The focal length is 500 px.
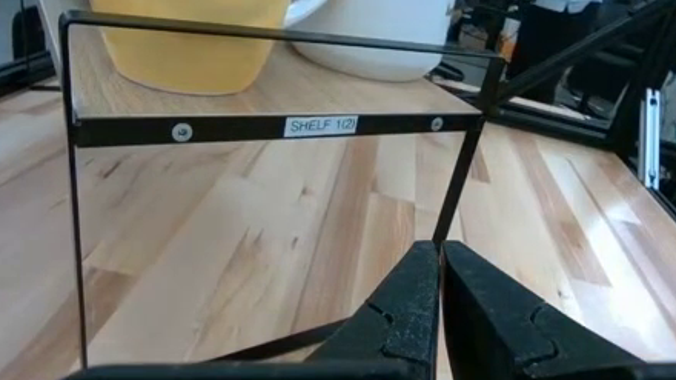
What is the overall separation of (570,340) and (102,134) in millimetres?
180

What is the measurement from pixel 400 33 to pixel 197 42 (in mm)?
120

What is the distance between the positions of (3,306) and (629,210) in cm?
62.4

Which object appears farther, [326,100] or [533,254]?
[533,254]

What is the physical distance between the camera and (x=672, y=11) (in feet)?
2.12

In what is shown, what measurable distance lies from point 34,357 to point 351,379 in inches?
12.00

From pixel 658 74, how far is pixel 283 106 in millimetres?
685

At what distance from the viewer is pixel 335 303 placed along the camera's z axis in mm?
370

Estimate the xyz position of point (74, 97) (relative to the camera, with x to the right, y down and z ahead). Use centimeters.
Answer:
(-9.4, -3.4, 18.9)

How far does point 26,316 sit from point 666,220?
0.65 m

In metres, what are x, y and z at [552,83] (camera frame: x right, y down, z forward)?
(0.379, -0.187, 0.836)

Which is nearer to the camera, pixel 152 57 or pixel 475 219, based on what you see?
pixel 152 57

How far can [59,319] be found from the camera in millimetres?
309

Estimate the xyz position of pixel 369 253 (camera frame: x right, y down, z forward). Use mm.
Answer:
(28, 53, 426)

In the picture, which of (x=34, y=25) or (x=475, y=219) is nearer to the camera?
(x=475, y=219)

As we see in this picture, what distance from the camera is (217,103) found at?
8.65 inches

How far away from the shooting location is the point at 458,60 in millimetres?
286

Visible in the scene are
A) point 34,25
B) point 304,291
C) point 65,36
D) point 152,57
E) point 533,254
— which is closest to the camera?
point 65,36

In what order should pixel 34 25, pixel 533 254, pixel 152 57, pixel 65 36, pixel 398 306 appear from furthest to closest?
pixel 34 25 → pixel 533 254 → pixel 152 57 → pixel 65 36 → pixel 398 306

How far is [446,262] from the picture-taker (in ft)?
0.30

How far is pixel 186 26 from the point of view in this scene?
0.19 m

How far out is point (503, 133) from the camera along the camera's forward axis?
2.466ft

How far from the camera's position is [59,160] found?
46.3cm
